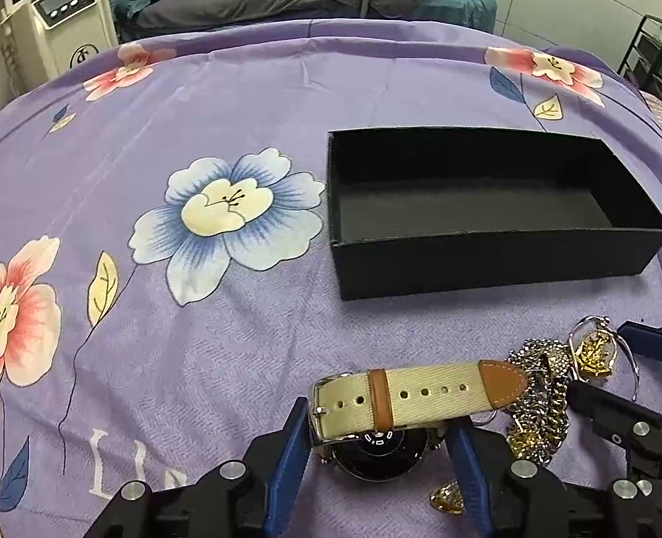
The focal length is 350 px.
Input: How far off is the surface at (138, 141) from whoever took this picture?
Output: Estimated at 29.8 centimetres.
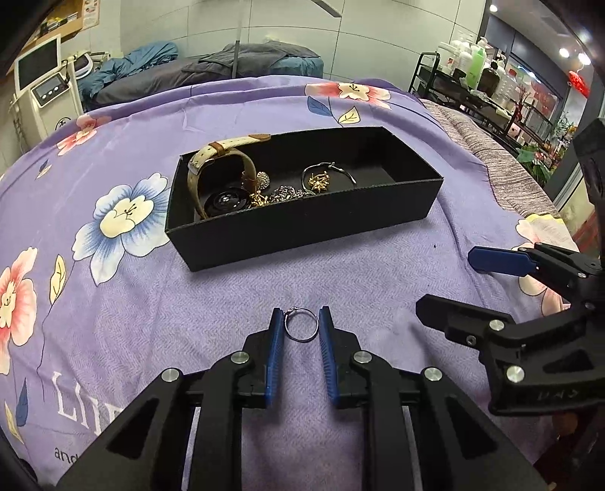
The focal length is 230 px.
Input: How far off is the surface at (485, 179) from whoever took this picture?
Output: Estimated at 25.4 centimetres.
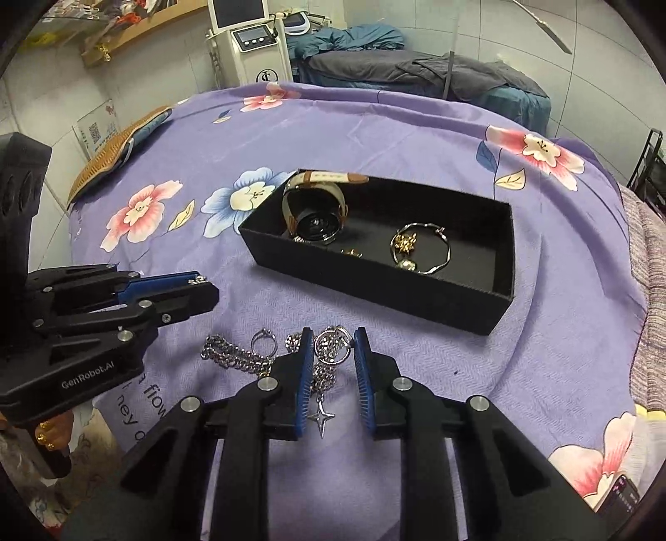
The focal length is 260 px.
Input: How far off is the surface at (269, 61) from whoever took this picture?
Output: Estimated at 105.6 centimetres.
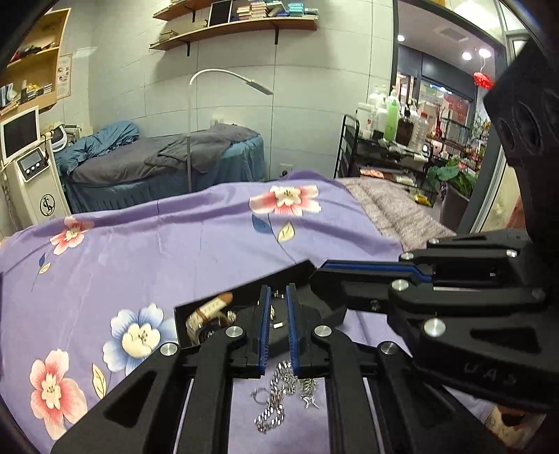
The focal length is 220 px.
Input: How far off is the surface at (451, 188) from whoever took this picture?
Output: Estimated at 158.3 centimetres.
